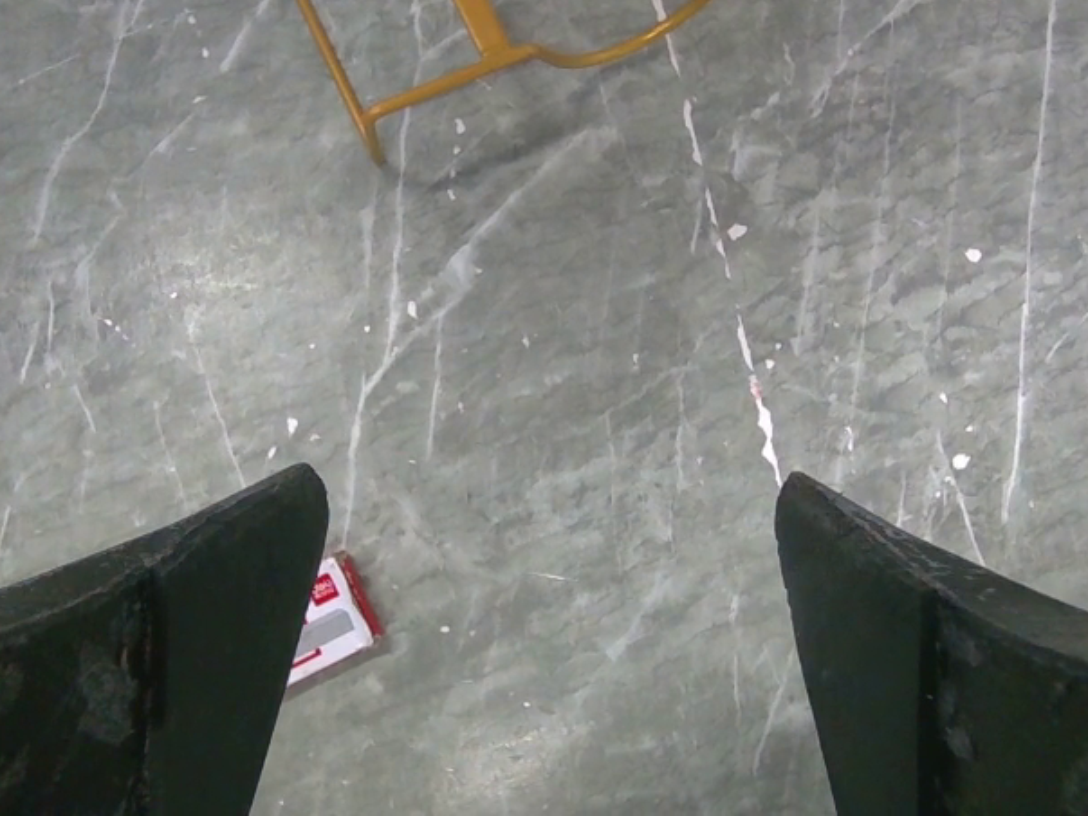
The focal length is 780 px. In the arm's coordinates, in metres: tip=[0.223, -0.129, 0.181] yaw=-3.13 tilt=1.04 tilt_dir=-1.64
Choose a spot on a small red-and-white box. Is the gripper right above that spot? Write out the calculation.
Small red-and-white box: pixel (341, 630)
Going straight down, the gripper lands at: (511, 492)
Error right in the picture ~ -0.063 m
Error up in the picture ~ -0.052 m
Picture right, in the arm's axes = (cos(yaw), sin(yaw)) = (cos(-3.13), sin(-3.13)) = (-1.000, -0.012)
Picture up, in the arm's axes = (-sin(yaw), cos(yaw)) = (0.012, -1.000)
Move = error right * picture right + error up * picture up = -0.063 * (-1.000, -0.012) + (-0.052) * (0.012, -1.000) = (0.062, 0.053) m
New position = tip + move = (0.223, -0.129) + (0.062, 0.053) = (0.285, -0.076) m
Length of the move = sqrt(0.062**2 + 0.053**2) = 0.082 m
Lined up (within 0.02 m)? 0.082 >= 0.02, so no
